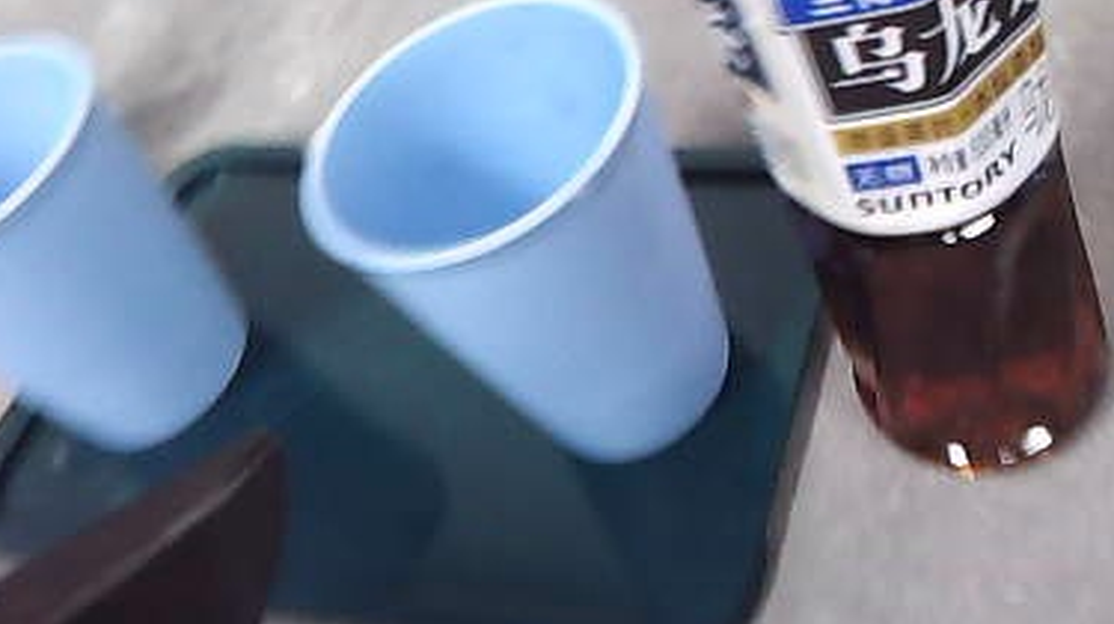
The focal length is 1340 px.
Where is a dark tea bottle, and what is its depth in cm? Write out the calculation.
Position in the image: (904, 34)
Endpoints: (727, 65), (1039, 4)
Span in pixels = √((1039 − 727)² + (65 − 4)²) = 318 px
Actual span ≈ 5.8 cm
Distance = focal length × actual span / span in pixels = 1340 × 5.8 / 318 = 24.4 cm
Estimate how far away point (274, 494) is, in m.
0.122
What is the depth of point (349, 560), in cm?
36.3
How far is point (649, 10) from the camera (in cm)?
48.1
